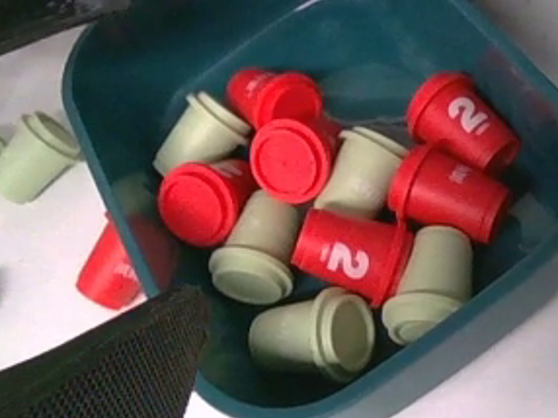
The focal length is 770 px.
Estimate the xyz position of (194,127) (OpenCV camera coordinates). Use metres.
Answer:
(-0.038, -0.038, 0.373)

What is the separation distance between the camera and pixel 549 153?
0.931 feet

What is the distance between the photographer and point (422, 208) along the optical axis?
0.987ft

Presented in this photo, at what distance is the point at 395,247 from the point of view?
0.959 ft

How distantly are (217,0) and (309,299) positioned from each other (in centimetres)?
16.9

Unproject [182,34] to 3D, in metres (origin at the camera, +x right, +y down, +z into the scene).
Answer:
(-0.048, -0.090, 0.410)

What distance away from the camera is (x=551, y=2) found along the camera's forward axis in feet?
1.166

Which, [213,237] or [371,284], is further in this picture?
[213,237]

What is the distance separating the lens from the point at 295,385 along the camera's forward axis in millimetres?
302

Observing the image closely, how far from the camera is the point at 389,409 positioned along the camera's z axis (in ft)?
0.893

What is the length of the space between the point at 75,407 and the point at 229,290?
22.6 cm

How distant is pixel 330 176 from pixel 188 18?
5.28 inches

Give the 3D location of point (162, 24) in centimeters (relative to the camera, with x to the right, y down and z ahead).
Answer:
(-5.6, -9.2, 40.1)

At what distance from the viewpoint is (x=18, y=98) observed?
49.3cm

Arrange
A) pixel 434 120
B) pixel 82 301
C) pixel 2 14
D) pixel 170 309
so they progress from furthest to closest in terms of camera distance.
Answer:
pixel 82 301
pixel 434 120
pixel 2 14
pixel 170 309

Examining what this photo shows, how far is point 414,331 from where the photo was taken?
281 mm

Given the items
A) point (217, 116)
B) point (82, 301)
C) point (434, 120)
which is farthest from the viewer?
point (82, 301)

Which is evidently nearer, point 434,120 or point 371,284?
point 371,284

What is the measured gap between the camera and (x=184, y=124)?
37.7 cm

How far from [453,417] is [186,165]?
0.154m

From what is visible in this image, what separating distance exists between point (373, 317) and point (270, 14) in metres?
0.188

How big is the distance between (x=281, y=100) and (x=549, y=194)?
12.8 centimetres

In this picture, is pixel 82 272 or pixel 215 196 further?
pixel 82 272
